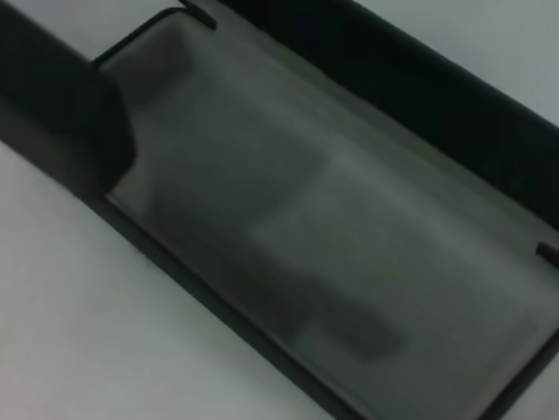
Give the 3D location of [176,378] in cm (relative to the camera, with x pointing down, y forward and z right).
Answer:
(4.3, 23.9, -2.6)

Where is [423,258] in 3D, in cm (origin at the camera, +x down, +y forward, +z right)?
(1.3, 24.8, 3.9)

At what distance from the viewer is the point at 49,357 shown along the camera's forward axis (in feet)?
0.807

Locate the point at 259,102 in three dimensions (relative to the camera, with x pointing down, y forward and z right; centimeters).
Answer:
(-3.3, 28.4, -0.6)

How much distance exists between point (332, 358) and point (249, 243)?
0.140 feet

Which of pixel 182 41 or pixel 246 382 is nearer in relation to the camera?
pixel 246 382

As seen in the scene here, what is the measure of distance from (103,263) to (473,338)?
0.104m

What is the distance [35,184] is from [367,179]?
0.319 feet

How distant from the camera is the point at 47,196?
0.900 feet

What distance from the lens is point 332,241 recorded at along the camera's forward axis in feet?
0.834

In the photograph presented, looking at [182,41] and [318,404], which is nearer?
[318,404]

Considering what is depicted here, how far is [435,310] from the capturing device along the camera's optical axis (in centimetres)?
23.9

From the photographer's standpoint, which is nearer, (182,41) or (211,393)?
(211,393)

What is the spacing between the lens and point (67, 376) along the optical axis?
242mm

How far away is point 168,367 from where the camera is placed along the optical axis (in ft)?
0.790

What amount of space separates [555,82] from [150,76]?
0.126 metres

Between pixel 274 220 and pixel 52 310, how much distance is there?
0.065 m

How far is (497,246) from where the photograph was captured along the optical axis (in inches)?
9.72

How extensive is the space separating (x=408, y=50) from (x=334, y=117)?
0.093 meters

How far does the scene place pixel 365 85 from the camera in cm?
19.0

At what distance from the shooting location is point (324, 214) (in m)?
0.260
